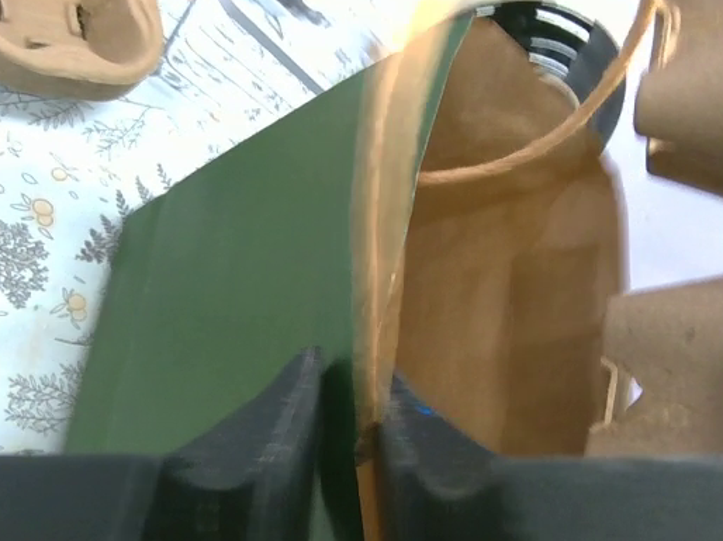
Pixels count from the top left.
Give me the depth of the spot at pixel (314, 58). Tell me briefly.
I'd estimate 20 inches.
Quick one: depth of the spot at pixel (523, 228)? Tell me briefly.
That's 10 inches.
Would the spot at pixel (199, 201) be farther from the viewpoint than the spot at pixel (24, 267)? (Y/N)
N
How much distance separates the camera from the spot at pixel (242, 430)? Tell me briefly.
Roughly 3 inches from the viewpoint.
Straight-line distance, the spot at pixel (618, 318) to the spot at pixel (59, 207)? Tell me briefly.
12 inches or so.
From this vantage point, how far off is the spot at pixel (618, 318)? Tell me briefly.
I'd estimate 6 inches.
